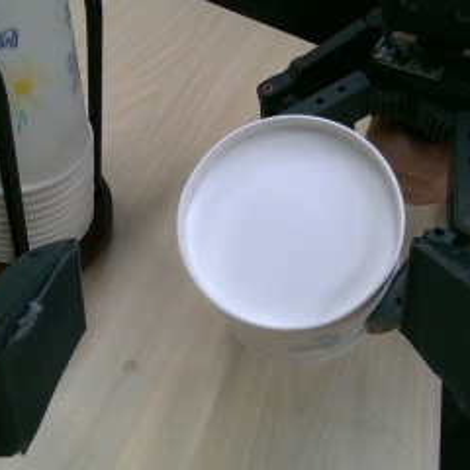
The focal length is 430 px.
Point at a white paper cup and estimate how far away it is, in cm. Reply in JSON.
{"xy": [292, 202], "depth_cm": 10.4}
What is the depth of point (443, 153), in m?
0.178
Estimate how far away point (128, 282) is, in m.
0.226
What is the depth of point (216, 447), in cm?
18.4
